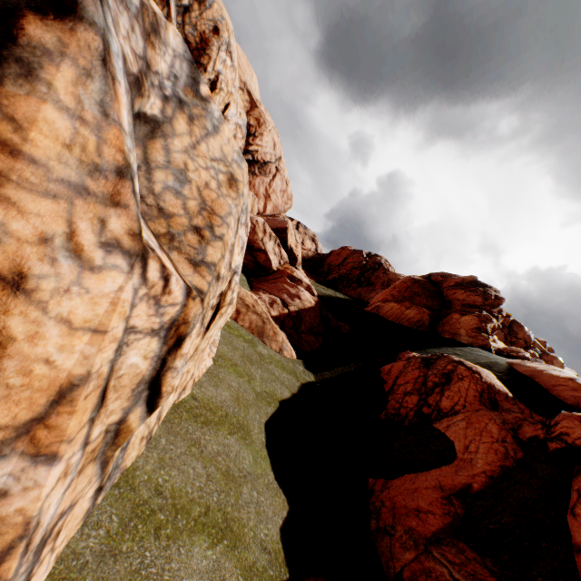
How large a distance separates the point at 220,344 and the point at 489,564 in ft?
36.8

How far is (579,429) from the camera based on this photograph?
33.6ft

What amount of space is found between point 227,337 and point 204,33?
44.7 m

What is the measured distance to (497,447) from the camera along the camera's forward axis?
10719 millimetres

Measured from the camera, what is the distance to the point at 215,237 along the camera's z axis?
612cm

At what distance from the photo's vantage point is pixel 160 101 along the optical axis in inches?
208

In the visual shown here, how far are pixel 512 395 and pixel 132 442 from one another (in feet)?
50.3

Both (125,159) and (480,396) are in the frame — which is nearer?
(125,159)

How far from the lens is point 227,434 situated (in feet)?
29.5

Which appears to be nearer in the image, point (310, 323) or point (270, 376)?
point (270, 376)

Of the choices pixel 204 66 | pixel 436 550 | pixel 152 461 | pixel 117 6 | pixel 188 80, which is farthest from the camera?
pixel 204 66

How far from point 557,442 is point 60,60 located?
1592 cm

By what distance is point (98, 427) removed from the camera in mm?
4352

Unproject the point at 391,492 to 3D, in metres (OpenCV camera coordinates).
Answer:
(3.65, 7.28, 10.47)

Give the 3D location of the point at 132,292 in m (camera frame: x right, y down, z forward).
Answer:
(-2.24, 0.03, 4.11)

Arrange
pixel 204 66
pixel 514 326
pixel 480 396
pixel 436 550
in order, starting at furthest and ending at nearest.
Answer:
pixel 514 326 > pixel 204 66 > pixel 480 396 > pixel 436 550

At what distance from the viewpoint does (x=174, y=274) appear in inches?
187

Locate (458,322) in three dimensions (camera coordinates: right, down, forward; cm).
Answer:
(1467, 281, 2531)

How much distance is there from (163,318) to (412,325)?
90.4ft

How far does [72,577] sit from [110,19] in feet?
25.4

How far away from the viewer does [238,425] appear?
9648 mm

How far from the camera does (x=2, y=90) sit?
260cm

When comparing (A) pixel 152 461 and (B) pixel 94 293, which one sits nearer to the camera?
(B) pixel 94 293
